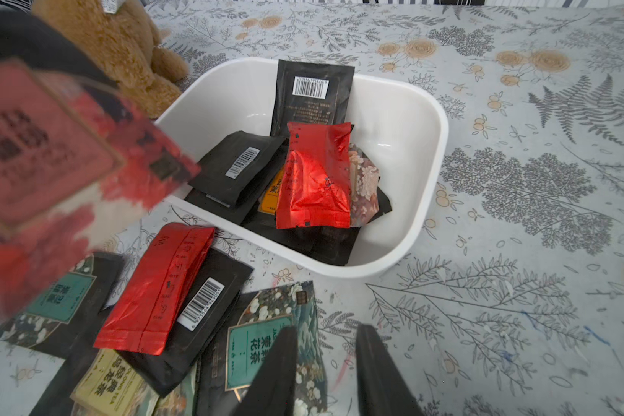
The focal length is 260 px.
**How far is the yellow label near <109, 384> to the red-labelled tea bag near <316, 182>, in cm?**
roughly 19.7 cm

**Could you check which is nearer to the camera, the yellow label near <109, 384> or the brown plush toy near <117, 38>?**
the yellow label

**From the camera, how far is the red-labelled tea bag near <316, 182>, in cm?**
roughly 18.1 cm

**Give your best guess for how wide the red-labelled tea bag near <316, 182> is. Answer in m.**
roughly 0.048 m

